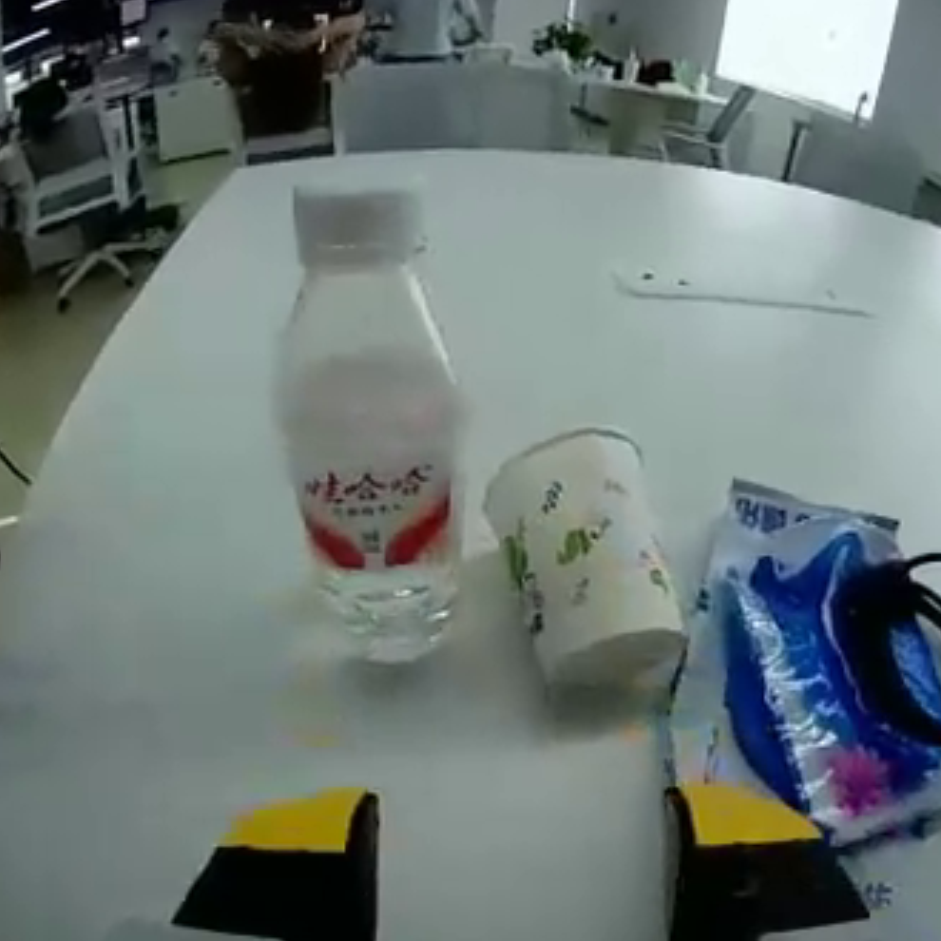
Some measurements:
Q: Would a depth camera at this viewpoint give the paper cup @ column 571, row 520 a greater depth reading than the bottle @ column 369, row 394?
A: Yes
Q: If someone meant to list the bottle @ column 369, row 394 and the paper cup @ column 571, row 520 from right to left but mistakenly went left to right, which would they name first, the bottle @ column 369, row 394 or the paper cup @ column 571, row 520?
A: The bottle
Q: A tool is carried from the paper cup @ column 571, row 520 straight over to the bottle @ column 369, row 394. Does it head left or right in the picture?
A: Left
